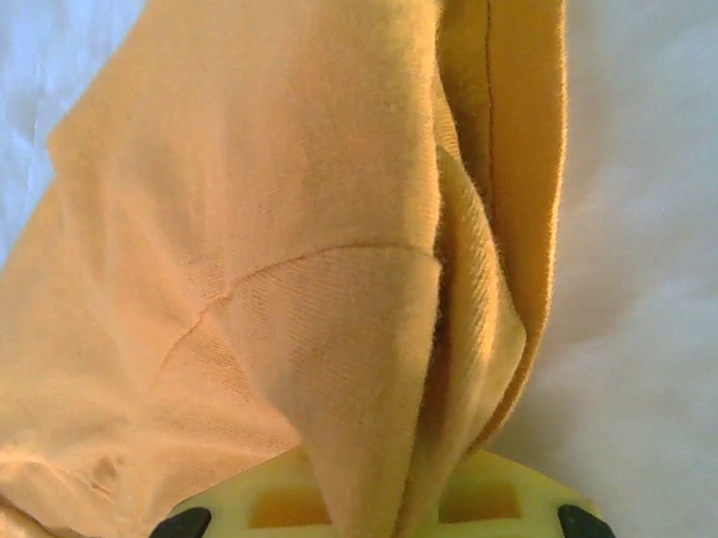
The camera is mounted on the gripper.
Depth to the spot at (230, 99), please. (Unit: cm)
10.7 cm
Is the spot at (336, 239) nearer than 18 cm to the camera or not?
yes
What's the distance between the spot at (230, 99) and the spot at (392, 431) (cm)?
7.9 cm
